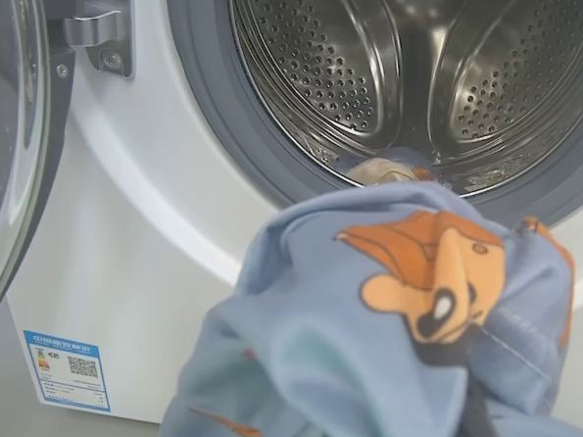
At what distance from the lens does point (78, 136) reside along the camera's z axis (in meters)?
0.373

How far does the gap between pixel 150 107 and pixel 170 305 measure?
171 mm

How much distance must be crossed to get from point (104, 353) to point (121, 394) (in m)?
0.061

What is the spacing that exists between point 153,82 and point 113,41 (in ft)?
0.108

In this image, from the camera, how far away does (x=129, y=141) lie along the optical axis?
386 mm

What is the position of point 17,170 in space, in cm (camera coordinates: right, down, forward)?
(-9.9, -1.7, 20.6)

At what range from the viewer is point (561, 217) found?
0.345m

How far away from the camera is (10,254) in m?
0.211

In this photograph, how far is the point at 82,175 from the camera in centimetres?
38.9

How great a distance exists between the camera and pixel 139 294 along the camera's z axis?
44.7 cm

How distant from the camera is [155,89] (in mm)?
361

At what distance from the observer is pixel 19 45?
0.629 ft

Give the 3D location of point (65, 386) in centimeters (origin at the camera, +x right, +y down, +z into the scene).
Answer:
(-22.1, 16.9, 54.0)

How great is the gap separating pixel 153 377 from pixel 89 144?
9.70 inches

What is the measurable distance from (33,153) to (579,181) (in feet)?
1.078

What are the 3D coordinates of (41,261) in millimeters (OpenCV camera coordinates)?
(-195, 35, 442)

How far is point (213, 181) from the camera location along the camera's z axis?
39.4 centimetres
